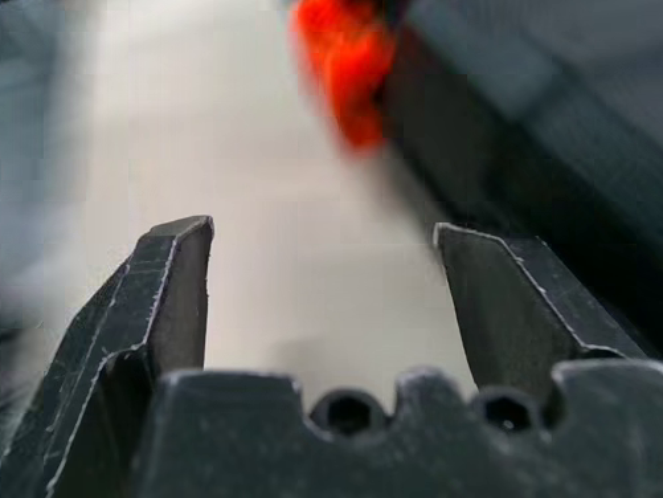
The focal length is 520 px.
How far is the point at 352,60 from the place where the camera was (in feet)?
0.397

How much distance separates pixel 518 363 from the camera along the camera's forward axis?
0.260 feet

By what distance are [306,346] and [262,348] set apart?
0.035 feet

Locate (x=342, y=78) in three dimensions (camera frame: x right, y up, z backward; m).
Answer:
(0.003, 0.041, -0.125)

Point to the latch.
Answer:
[344, 52]

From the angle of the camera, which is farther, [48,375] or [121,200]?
[121,200]

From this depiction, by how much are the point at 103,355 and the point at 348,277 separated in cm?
8.4

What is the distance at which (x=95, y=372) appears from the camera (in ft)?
0.194

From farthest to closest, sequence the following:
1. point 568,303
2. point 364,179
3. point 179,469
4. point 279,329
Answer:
point 364,179 → point 279,329 → point 568,303 → point 179,469

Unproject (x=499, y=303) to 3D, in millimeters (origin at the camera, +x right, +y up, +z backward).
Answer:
(26, -8, -84)

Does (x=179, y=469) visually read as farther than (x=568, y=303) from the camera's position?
No

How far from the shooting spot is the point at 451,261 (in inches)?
4.20

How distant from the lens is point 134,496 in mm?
48

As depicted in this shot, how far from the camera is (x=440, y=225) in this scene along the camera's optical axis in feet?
0.377

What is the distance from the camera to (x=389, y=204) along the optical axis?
0.497 ft

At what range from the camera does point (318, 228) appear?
0.149 meters
